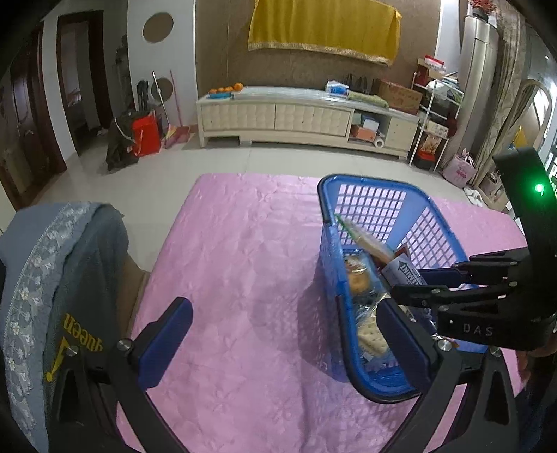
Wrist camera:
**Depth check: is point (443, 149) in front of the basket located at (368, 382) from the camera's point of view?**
no

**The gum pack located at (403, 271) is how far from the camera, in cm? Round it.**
15 cm

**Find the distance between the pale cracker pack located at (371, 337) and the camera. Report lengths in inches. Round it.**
7 in

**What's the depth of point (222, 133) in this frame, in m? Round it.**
1.42 m

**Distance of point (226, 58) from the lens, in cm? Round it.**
127 cm

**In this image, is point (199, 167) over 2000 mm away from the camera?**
no

